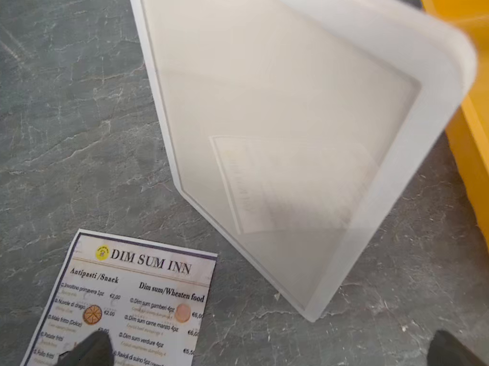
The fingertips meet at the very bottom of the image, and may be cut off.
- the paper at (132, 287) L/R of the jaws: left
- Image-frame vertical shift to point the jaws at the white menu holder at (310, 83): up
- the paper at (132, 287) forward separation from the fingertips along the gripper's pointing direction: 14 cm
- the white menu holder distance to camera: 12 cm
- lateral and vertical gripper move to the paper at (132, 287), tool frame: left: 11 cm, down: 12 cm
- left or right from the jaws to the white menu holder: right
